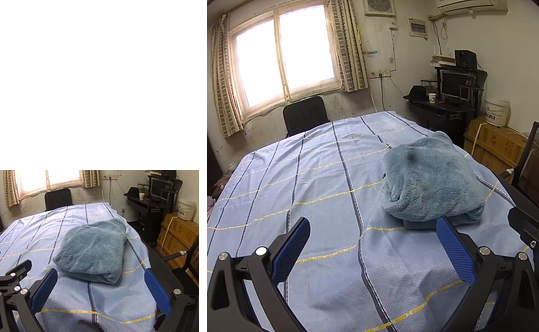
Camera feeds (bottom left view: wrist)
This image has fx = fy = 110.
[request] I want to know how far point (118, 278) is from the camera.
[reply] roughly 0.289 meters
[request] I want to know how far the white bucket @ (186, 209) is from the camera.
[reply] roughly 0.868 meters
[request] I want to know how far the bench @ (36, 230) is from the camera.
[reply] roughly 0.569 meters
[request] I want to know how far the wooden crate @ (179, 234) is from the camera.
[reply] roughly 0.950 meters
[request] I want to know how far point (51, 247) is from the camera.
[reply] roughly 0.428 meters
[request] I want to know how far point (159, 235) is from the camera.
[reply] roughly 1.324 meters
